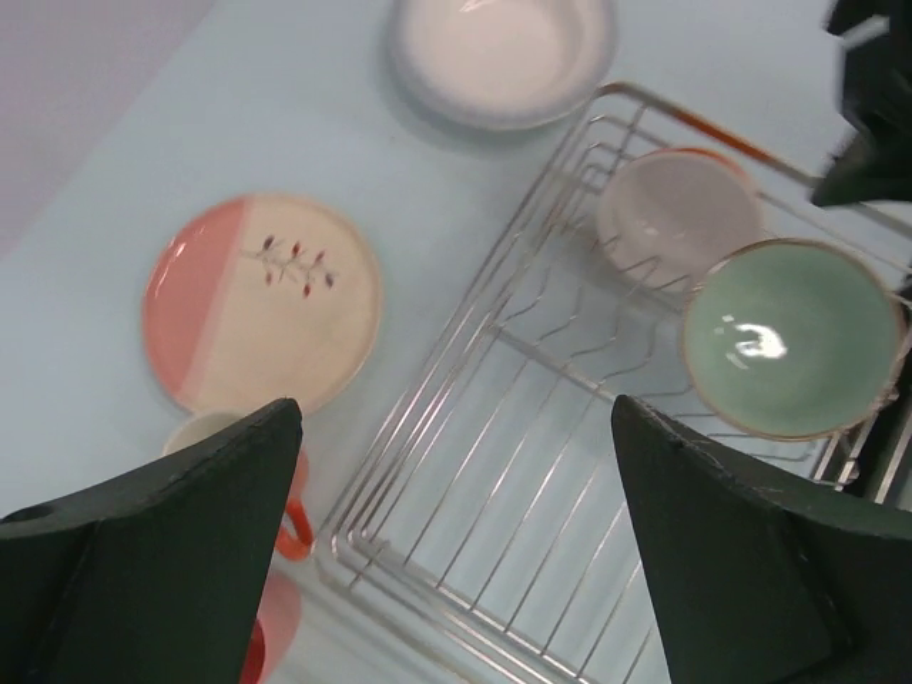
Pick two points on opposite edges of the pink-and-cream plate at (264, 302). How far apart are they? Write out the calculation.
Actual span ≈ 20.9 cm
Opposite edges: (144, 301), (381, 304)
Span in the image = √((381 − 144)² + (304 − 301)²) = 237 px
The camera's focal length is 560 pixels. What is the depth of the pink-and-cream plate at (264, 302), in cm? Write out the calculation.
Depth = focal length × actual span ÷ span in the image = 560 × 20.9 ÷ 237 = 49.4 cm
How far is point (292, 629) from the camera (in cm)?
39.3
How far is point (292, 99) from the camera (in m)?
0.534
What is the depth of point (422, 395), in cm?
47.0
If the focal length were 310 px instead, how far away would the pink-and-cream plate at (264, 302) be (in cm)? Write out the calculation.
Depth = focal length × actual span ÷ span in the image = 310 × 20.9 ÷ 237 = 27.3 cm
